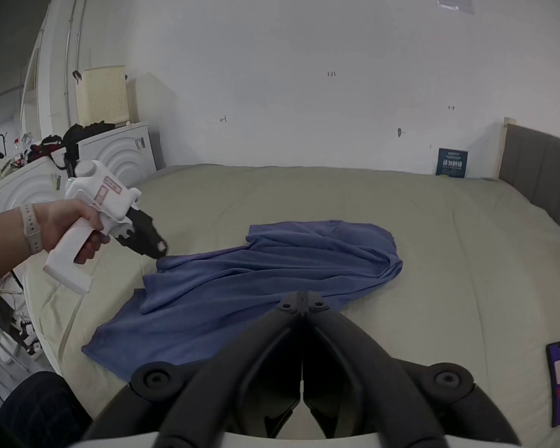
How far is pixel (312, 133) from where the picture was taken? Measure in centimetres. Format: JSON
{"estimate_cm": 100.9}
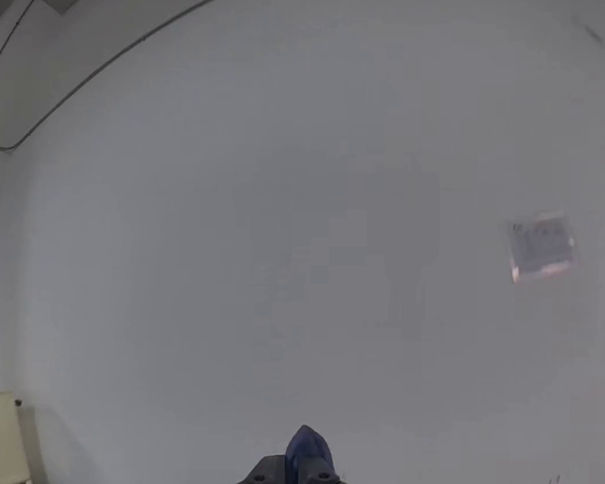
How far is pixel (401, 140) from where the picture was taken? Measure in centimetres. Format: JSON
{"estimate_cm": 96.7}
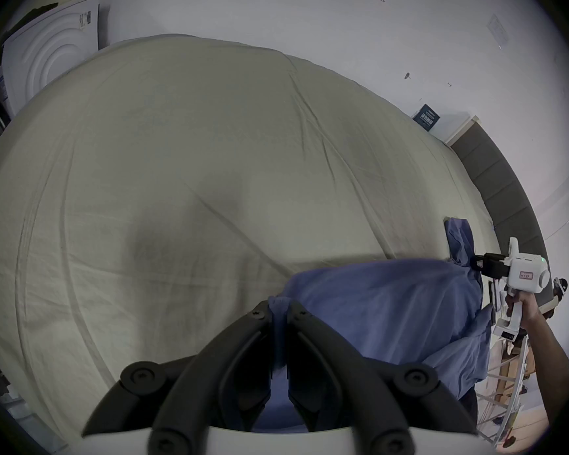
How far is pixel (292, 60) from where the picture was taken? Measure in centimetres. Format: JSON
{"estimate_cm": 51.0}
